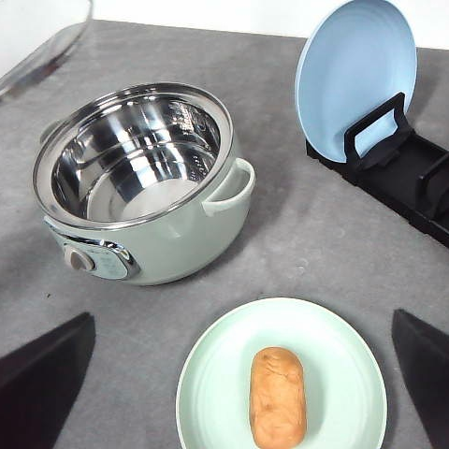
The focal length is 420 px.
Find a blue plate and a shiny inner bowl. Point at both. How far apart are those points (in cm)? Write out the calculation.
Blue plate: pixel (357, 61), depth ~ 54.9 cm
Shiny inner bowl: pixel (135, 158), depth ~ 58.3 cm
Offset across the image ~ 32.0 cm
Depth offset = 58.3 - 54.9 = 3.4 cm
Straight-line distance = sqrt(offset across the image**2 + depth offset**2) = sqrt(32.0**2 + 3.4**2) = 32.2 cm
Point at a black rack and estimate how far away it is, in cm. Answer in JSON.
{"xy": [448, 195], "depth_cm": 51.4}
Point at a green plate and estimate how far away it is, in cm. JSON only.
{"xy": [346, 404], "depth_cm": 40.5}
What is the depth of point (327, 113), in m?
0.55
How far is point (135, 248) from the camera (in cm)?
43.9
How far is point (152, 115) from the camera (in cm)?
55.7
